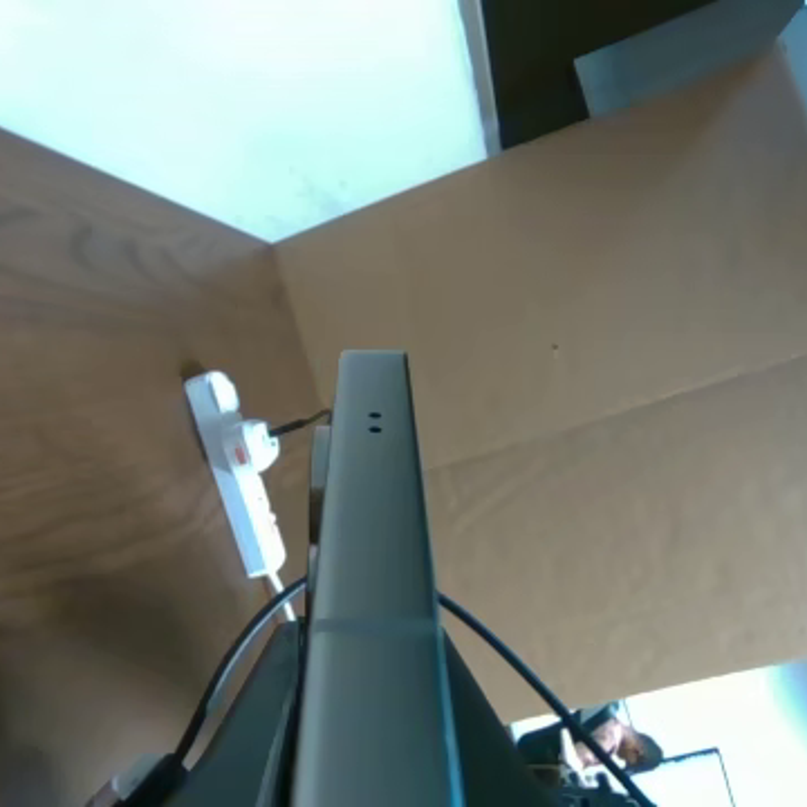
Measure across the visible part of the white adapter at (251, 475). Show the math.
True size ≈ 20.0 cm
Edge pixels: (216, 374), (281, 562)
Size in pixels = √((281 − 216)² + (562 − 374)²) = 199 px
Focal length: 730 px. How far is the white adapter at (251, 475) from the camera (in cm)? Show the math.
Depth = focal length × true size / size in pixels = 730 × 20.0 / 199 = 73.4 cm
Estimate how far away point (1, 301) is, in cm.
49.3
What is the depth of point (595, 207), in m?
1.019
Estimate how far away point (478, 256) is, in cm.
105.9
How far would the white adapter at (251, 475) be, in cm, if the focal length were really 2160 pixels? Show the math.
Depth = focal length × true size / size in pixels = 2160 × 20.0 / 199 = 217.1 cm
